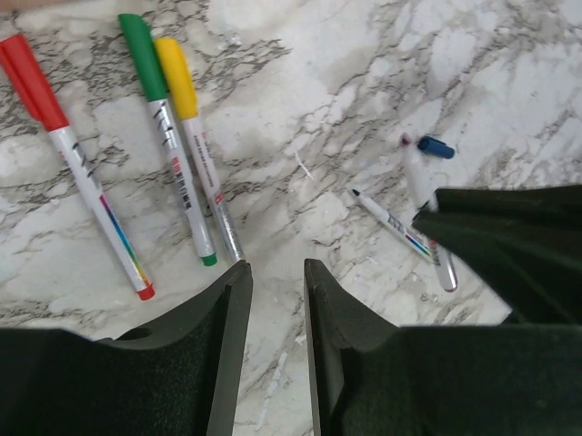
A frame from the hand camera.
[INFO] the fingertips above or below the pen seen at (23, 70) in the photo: below
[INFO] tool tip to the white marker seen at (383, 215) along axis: 10.9 centimeters
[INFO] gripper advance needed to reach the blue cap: 16.4 centimeters
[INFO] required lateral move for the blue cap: right
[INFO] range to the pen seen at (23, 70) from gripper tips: 14.0 centimeters
